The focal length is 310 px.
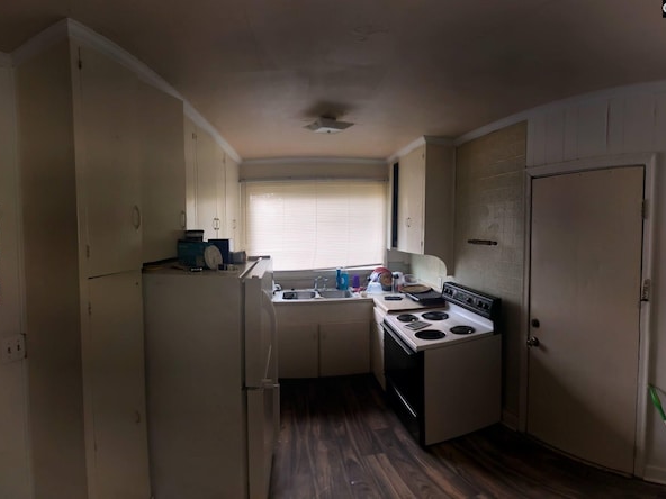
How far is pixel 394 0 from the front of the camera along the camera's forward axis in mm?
1076

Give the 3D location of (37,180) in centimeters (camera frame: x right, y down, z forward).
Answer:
(-117, -27, 124)

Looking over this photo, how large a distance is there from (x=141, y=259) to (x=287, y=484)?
156cm

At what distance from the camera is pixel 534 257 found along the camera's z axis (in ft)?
7.20

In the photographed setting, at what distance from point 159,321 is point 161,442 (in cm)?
61

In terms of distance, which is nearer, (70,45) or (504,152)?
(70,45)

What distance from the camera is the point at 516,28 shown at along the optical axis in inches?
48.6

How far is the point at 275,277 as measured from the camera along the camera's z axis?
3762mm

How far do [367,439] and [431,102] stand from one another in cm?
240

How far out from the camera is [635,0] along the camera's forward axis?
107 cm

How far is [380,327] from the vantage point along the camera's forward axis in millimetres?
2956

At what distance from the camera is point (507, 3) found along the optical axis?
1.10 m

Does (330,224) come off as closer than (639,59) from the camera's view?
No

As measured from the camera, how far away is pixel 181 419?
5.02 ft

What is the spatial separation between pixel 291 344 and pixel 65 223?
2318mm

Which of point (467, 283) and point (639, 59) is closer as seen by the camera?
point (639, 59)

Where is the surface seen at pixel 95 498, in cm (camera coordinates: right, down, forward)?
(-96, 101, 126)

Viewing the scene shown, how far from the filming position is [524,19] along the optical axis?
118cm

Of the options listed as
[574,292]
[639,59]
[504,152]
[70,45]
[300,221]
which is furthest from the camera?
[300,221]

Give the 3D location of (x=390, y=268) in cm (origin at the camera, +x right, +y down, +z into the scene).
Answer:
(74, 24, 397)

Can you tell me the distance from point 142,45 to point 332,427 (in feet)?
8.66

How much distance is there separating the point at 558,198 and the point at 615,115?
54 cm

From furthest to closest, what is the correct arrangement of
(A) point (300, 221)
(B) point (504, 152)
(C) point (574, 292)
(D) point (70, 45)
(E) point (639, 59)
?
(A) point (300, 221) > (B) point (504, 152) > (C) point (574, 292) > (E) point (639, 59) > (D) point (70, 45)
